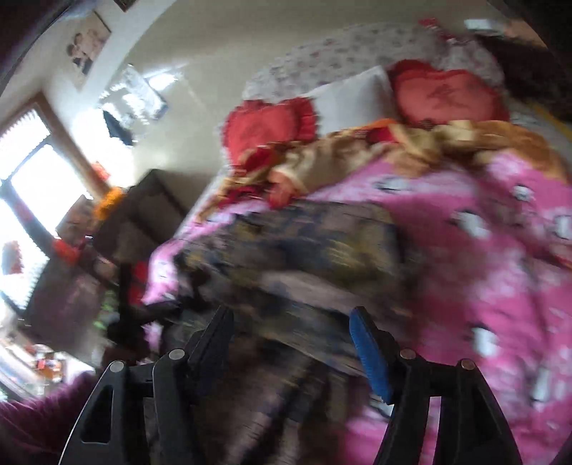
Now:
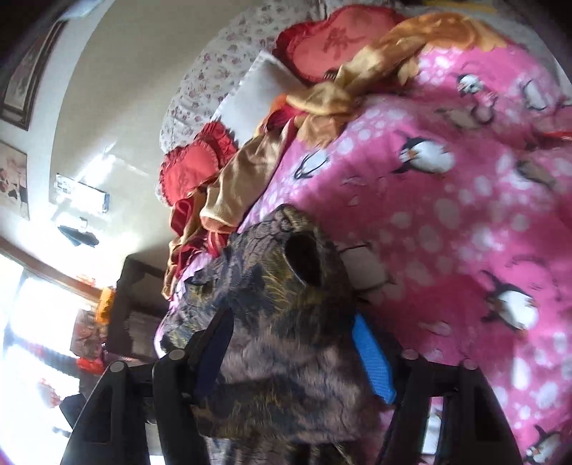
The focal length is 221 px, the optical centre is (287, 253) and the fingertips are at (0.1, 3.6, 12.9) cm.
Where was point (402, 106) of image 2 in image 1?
[471, 184]
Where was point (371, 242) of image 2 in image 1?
[413, 254]
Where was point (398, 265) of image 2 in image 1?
[425, 277]
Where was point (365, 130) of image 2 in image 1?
[441, 184]
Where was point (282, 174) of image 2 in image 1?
[364, 178]
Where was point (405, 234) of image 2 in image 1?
[435, 261]
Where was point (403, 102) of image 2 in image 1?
[473, 182]
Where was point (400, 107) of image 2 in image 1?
[470, 184]
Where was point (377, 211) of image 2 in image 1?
[425, 238]
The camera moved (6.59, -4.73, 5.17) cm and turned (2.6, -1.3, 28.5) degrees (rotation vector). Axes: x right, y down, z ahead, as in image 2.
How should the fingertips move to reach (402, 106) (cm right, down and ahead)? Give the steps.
Same point in image 1: (471, 184)
Lens distortion: too large to triangulate
Depth ≈ 16.1 cm
Right of the camera ≈ 11.5 cm
Down from the camera ≈ -14.6 cm
From the fingertips = (right, down, depth) - fingertips = (11.5, -14.6, 16.1) - (0.1, 3.6, 12.9) = (11.4, -18.2, 3.2) cm
Between the fingers? no
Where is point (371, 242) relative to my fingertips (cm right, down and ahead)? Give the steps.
Same point in image 1: (413, 254)
Lens distortion: too large to triangulate
Depth ≈ 15.9 cm
Right of the camera ≈ 6.4 cm
Down from the camera ≈ -0.8 cm
From the fingertips = (right, down, depth) - fingertips = (6.4, -0.8, 15.9) - (0.1, 3.6, 12.9) = (6.3, -4.4, 3.0) cm
Between the fingers? no
